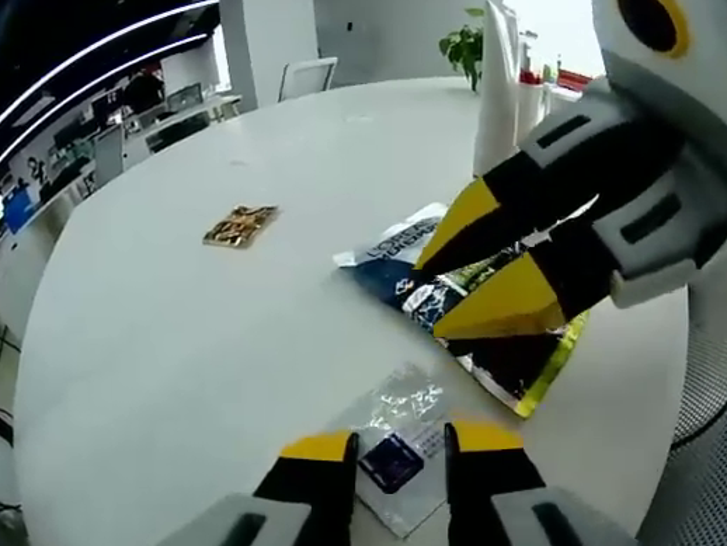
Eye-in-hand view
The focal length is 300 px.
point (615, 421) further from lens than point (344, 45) No
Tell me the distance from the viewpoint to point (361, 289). About 191 mm.
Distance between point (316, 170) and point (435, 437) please ~324 mm
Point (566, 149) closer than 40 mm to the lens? No
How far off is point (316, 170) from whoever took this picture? Its depth is about 353 mm.
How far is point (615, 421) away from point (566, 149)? approx 140 mm
